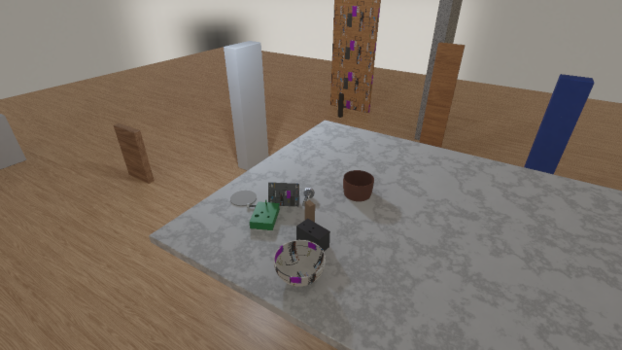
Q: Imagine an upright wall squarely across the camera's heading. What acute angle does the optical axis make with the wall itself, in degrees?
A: 58 degrees
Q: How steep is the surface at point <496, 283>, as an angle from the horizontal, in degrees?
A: 0 degrees
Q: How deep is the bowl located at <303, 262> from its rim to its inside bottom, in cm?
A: 6.1 centimetres
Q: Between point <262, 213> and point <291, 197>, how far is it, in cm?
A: 11.9 centimetres
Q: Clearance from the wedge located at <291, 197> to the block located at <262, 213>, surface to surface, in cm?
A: 1.9 centimetres
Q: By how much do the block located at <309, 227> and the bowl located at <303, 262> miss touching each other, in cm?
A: 2.4 centimetres
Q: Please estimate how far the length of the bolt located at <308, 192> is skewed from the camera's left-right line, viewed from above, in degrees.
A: 77 degrees
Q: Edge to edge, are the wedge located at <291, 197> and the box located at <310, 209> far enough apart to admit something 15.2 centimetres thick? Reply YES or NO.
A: NO
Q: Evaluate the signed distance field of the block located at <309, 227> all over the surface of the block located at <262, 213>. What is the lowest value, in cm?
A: 8.9 centimetres
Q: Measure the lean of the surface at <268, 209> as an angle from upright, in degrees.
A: 89 degrees
